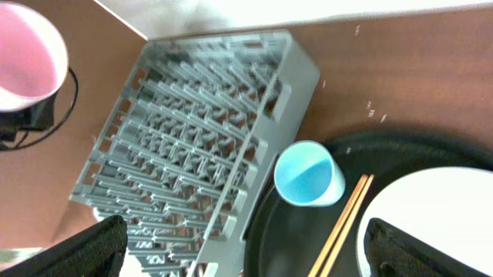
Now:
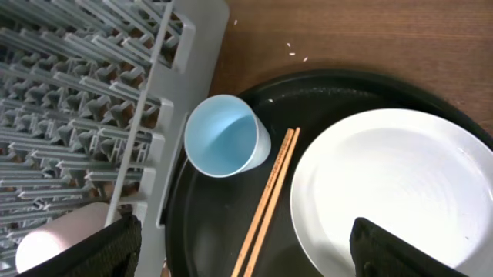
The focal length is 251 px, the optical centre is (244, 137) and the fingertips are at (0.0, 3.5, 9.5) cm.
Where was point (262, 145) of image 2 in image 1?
[336, 186]
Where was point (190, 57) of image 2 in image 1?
[285, 110]
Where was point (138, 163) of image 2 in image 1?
[235, 186]
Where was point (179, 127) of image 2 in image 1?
[269, 163]
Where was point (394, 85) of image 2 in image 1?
[471, 147]
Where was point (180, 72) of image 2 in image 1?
[276, 121]
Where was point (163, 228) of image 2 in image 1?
[244, 243]
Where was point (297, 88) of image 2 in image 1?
[374, 141]
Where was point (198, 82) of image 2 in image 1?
[288, 129]
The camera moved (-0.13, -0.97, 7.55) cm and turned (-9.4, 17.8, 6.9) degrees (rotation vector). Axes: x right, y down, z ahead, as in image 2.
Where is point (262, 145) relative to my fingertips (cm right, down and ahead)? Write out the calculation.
Match in image 1: (336, 186)
Lens distortion: small
With the camera's turn undone = (336, 186) rotated by (9.4, -17.8, -6.9) degrees = (256, 136)
Disparity in y = 136 − 145 = -9 px, too small to triangulate
Depth by eye ≈ 24.4 cm
Right of the camera = (x − centre x) × depth / focal length = (262 − 244) × 24.4 / 251 = 1.7 cm
Down from the camera = (y − centre y) × depth / focal length = (145 − 137) × 24.4 / 251 = 0.8 cm
From the fingertips = (right, down, depth) − fingertips = (1.7, 0.8, 24.4) − (0.0, 3.5, 9.5) = (1.7, -2.7, 14.9) cm
Would closing now pinch that exact spot? no
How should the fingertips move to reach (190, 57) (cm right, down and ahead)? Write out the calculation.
Match in image 1: (285, 110)
Lens distortion: small
With the camera's turn undone = (285, 110) rotated by (9.4, -17.8, -6.9) degrees = (200, 67)
Disparity in x = 200 − 190 = 10 px
Pixels from centre = 200 − 244 = -44 px
Depth = (focal length × move right − pixels from centre × move ahead) / disparity = (251 × (-0.13) − (-44) × 7.55) / 10 = (-32.63 − (-332.2)) / 10 = 299.57 / 10 = 30.0 cm
Right of the camera = (x − centre x) × depth / focal length = (190 − 244) × 30.0 / 251 = -6.5 cm
Down from the camera = (y − centre y) × depth / focal length = (57 − 137) × 30.0 / 251 = -9.6 cm
From the fingertips = (right, down, depth) − fingertips = (-6.5, -9.6, 30.0) − (0.0, 3.5, 9.5) = (-6.5, -13.1, 20.5) cm
Would closing now pinch that exact spot? no
